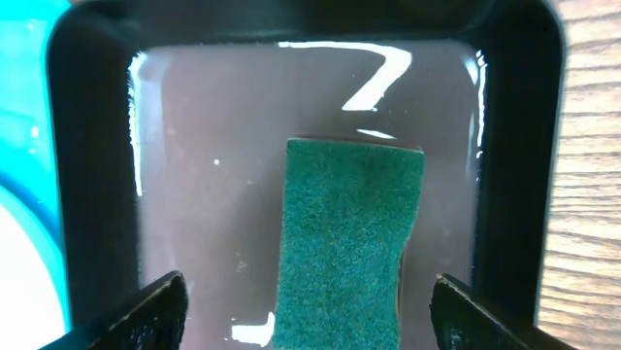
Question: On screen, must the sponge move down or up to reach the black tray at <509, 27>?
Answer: Up.

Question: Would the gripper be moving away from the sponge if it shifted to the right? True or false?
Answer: False.

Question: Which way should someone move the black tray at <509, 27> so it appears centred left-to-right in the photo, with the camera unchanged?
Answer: Left.

